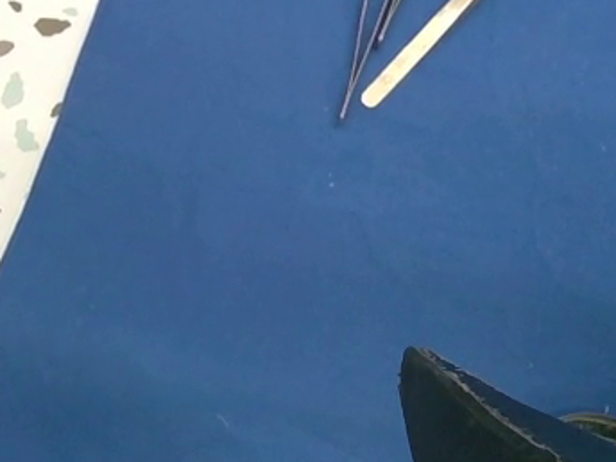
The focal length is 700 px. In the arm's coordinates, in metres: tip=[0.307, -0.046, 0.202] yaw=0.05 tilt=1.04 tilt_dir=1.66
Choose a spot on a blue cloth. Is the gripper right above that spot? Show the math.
Blue cloth: at (230, 260)
Spot straight below the gripper: (239, 375)
Error right in the picture ~ -0.005 m
Error up in the picture ~ 0.054 m
Picture right, in the arm's axes = (cos(yaw), sin(yaw)) = (cos(0.05), sin(0.05)) = (0.999, 0.050)
Picture up, in the arm's axes = (-sin(yaw), cos(yaw)) = (-0.050, 0.999)
Move = error right * picture right + error up * picture up = -0.005 * (0.999, 0.050) + 0.054 * (-0.050, 0.999) = (-0.008, 0.054) m
New position = tip + move = (0.307, -0.046) + (-0.008, 0.054) = (0.299, 0.008) m
Length of the move = sqrt((-0.008)**2 + 0.054**2) = 0.055 m
Lined up (within 0.02 m)? 0.055 >= 0.02, so no
